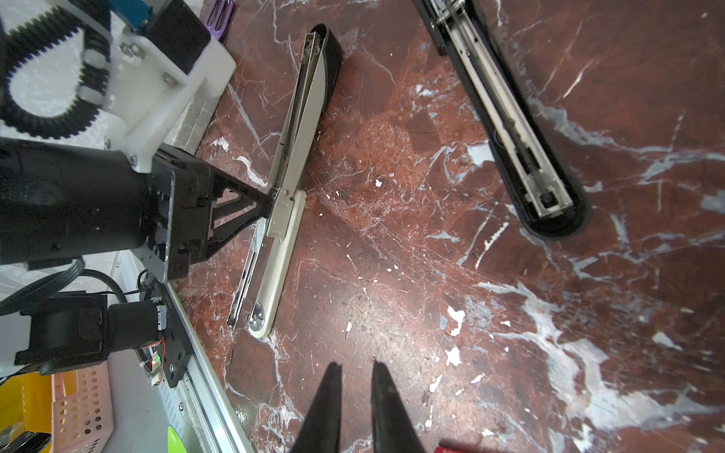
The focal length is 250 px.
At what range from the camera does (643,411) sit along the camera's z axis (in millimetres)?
116

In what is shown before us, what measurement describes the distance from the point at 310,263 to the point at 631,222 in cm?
21.6

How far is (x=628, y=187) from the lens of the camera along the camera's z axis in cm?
12.5

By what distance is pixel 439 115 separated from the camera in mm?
184

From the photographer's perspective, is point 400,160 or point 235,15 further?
point 235,15

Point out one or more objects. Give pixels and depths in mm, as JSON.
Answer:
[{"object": "black stapler", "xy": [509, 128], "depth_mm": 134}, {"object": "cream stapler", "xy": [290, 187], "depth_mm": 241}]

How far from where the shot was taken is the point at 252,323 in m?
0.282

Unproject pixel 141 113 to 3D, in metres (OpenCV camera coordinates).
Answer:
(-0.124, -0.063, 0.149)

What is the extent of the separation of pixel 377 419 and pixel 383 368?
0.021 meters

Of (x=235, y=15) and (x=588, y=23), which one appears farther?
(x=235, y=15)

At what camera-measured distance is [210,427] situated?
12.35 inches

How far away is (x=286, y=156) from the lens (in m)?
0.235

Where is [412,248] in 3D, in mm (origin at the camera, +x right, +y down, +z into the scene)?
(43, 14, 187)

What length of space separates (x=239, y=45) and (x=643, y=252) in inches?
17.99

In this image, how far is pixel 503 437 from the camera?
145mm

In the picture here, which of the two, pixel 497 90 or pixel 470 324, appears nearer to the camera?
pixel 497 90

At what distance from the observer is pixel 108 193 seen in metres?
0.135

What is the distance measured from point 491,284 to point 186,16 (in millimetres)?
228
